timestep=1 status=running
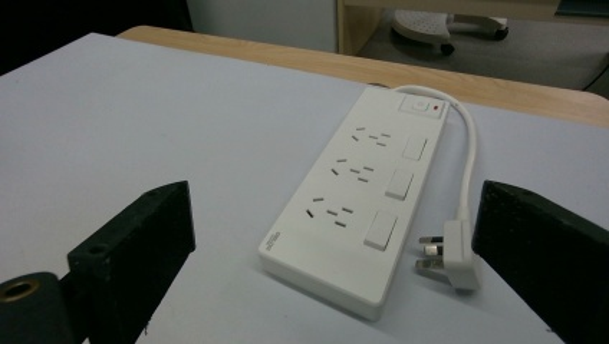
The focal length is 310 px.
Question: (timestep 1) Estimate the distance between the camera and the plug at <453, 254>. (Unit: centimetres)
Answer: 18.4 cm

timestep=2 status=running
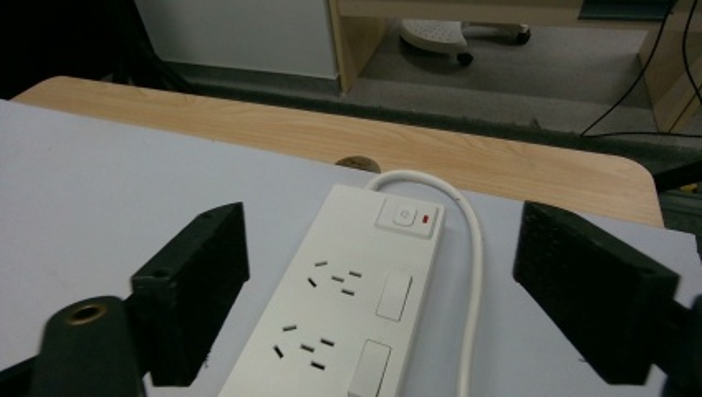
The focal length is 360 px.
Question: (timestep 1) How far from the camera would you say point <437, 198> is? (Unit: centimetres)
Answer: 25.2 cm

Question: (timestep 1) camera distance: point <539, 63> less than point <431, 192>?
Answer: nope

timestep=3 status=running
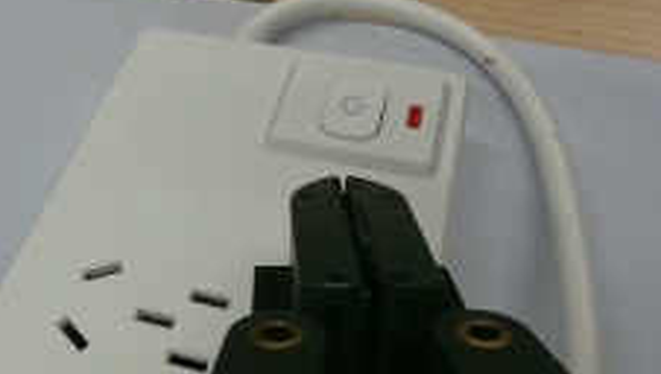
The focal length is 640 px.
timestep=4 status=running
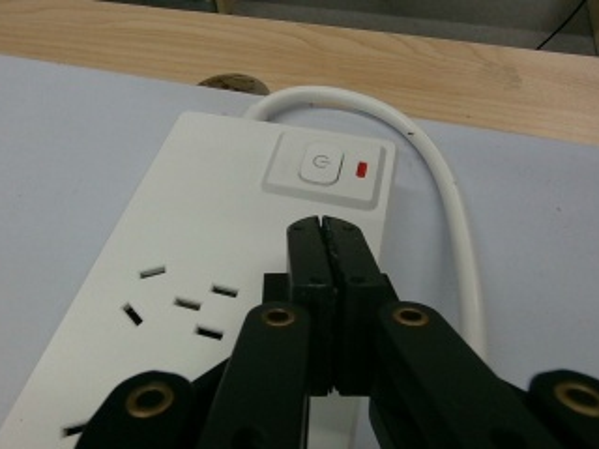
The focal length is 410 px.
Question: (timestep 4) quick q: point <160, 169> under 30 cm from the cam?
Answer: yep

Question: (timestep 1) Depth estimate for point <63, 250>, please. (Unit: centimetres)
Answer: 25.0 cm

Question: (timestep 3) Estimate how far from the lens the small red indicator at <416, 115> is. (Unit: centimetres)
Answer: 14.5 cm

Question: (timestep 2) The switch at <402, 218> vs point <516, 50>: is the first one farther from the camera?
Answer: nope

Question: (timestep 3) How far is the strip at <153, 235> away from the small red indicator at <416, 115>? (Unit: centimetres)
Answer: 6.4 cm

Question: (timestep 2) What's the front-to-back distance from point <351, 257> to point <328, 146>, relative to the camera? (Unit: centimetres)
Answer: 15.2 cm

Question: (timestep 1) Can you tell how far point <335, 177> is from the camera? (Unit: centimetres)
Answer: 24.6 cm

